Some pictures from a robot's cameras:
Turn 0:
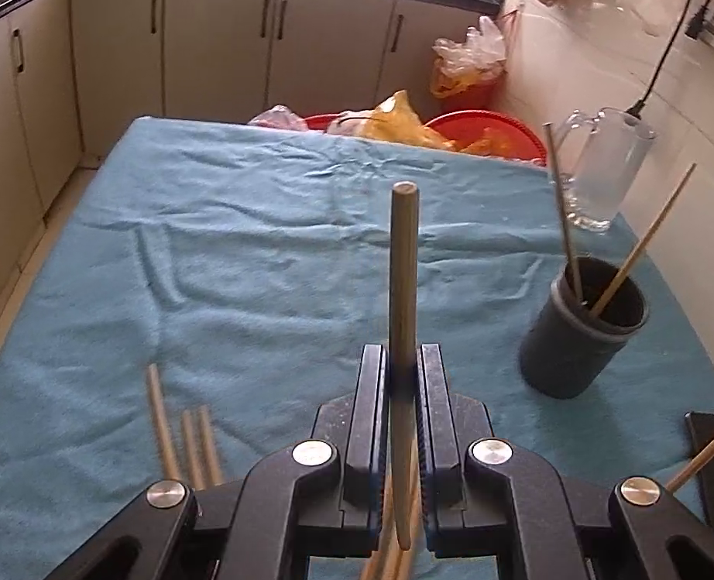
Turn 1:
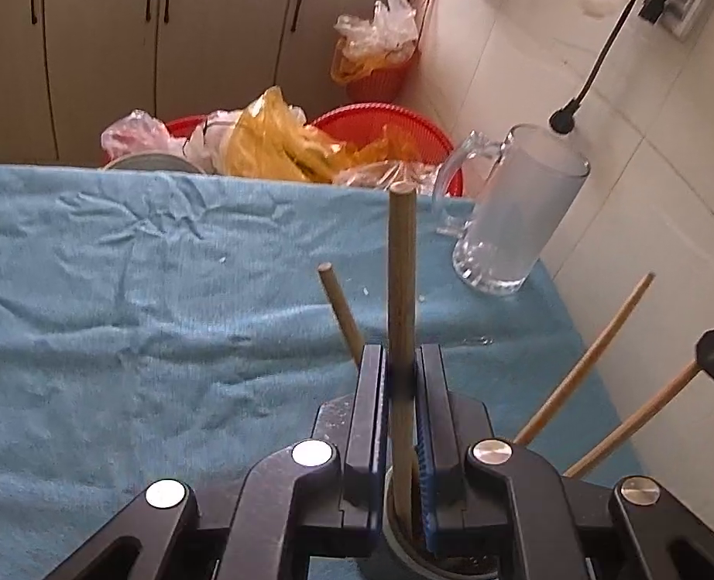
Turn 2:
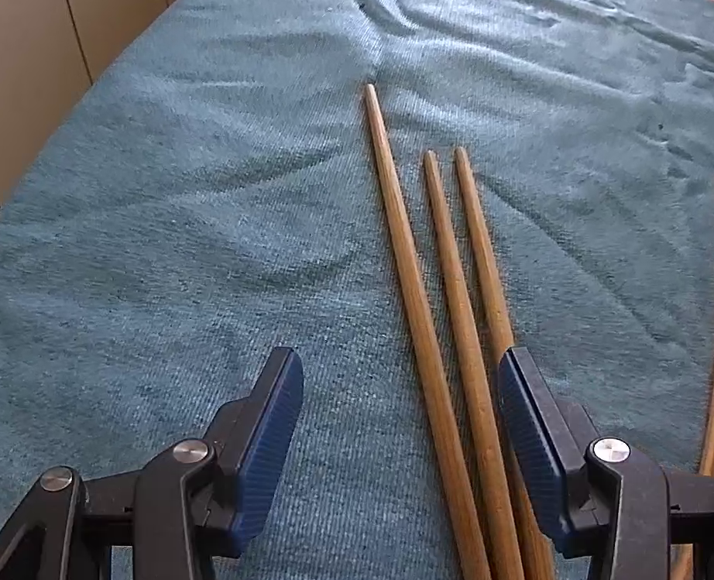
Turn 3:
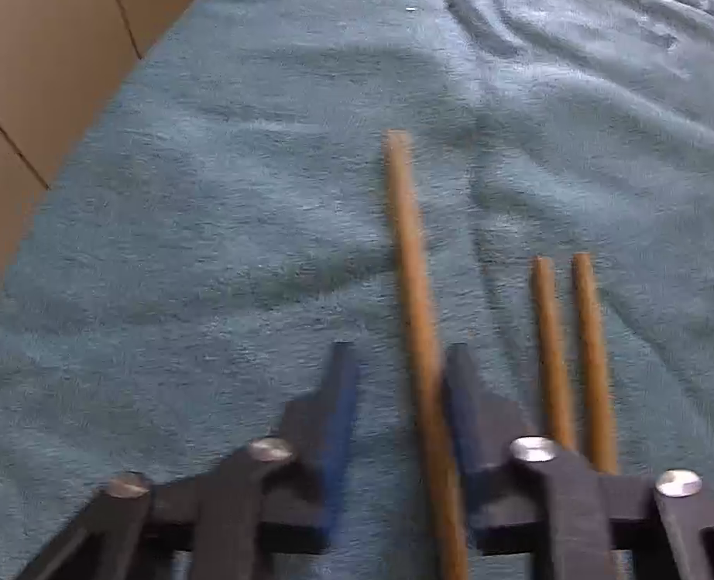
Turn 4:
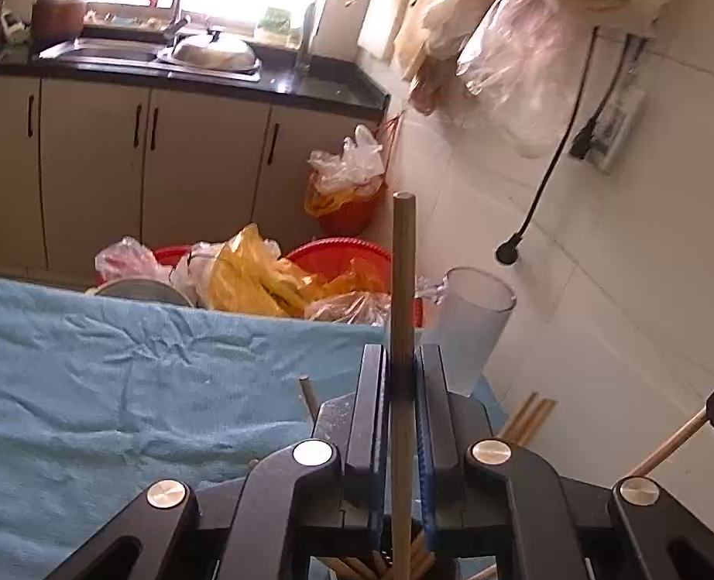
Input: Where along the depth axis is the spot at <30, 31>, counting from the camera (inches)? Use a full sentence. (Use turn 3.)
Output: The camera's distance to the spot at <30, 31> comes out to 23.9 inches.
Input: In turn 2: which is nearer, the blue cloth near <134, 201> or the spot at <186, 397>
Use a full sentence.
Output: Of the blue cloth near <134, 201> and the spot at <186, 397>, the shallower in depth is the spot at <186, 397>.
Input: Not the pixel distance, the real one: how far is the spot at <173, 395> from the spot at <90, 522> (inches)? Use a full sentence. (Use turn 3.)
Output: Taking depth into account, the spot at <173, 395> and the spot at <90, 522> are 2.4 inches apart.
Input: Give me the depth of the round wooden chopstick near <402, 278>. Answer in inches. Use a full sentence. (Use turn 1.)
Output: In camera coordinates, the round wooden chopstick near <402, 278> has a depth of 4.2 inches.
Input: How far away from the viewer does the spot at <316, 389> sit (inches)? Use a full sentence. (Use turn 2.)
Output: The scene depth at the spot at <316, 389> is 5.6 inches.
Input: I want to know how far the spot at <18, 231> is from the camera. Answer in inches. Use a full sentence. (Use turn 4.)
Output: The camera sees the spot at <18, 231> at a depth of 52.5 inches.
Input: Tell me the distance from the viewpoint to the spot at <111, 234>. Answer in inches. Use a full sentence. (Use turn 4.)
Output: Along the camera's viewing axis, the spot at <111, 234> is 56.1 inches out.
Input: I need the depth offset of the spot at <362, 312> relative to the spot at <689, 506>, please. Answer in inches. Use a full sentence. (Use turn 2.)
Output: The range offset of the spot at <362, 312> beyond the spot at <689, 506> is 3.6 inches.
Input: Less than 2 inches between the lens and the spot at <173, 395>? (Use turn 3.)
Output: nope
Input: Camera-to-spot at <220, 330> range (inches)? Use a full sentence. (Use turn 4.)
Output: The estimated depth of the spot at <220, 330> from the camera is 21.4 inches.
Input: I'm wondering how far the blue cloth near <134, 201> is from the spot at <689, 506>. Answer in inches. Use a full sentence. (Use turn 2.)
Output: The actual distance between the spot at <689, 506> and the blue cloth near <134, 201> is close to 7.6 inches.
